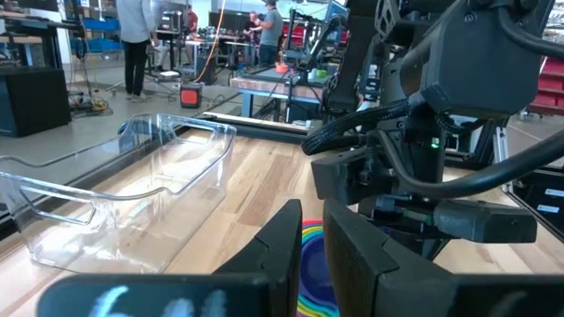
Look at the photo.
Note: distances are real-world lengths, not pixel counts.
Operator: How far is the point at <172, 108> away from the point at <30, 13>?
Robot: 1.61 metres
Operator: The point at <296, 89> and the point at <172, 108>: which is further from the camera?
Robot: the point at <172, 108>
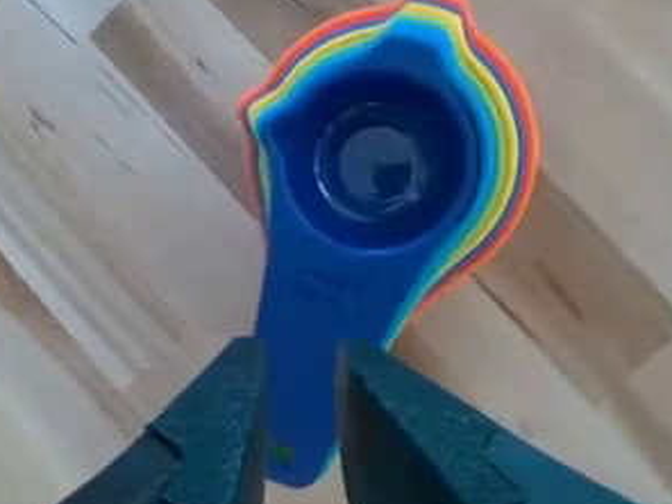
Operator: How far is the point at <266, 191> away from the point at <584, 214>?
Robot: 0.12 metres
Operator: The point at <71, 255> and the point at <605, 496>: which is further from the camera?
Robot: the point at <71, 255>
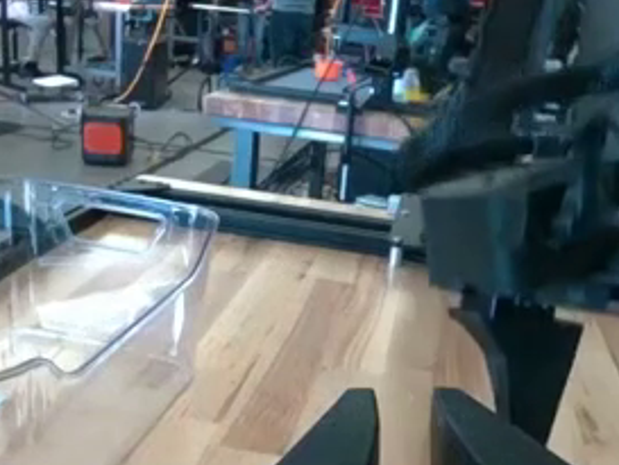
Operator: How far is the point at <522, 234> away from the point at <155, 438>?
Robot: 0.28 metres
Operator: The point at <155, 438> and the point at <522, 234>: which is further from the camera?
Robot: the point at <155, 438>
